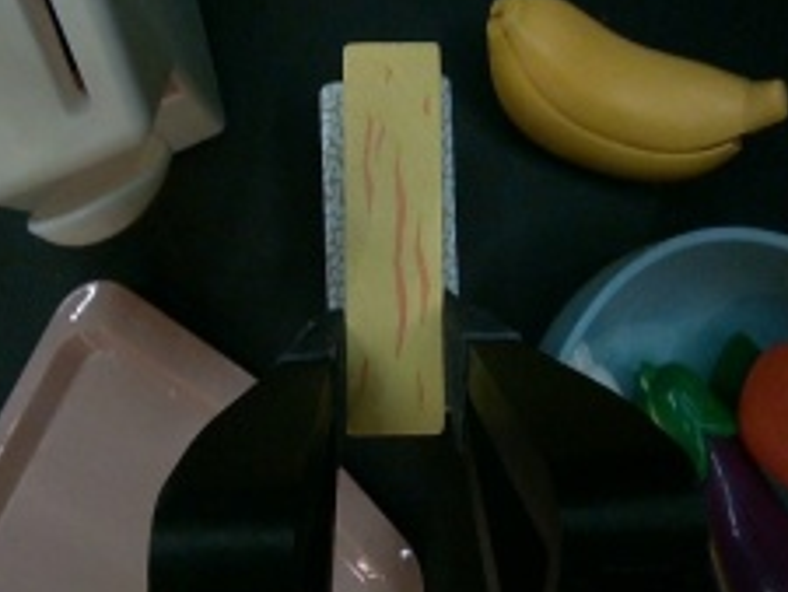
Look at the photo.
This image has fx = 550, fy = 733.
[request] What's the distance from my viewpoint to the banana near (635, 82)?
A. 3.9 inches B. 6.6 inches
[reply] B. 6.6 inches
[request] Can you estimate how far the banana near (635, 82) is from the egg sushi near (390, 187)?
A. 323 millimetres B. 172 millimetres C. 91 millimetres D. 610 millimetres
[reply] C. 91 millimetres
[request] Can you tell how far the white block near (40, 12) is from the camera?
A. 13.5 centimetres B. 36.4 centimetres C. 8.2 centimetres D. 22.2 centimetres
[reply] C. 8.2 centimetres
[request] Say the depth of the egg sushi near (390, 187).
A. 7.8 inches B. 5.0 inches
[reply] B. 5.0 inches
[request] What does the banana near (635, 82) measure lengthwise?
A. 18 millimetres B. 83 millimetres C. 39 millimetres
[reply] B. 83 millimetres
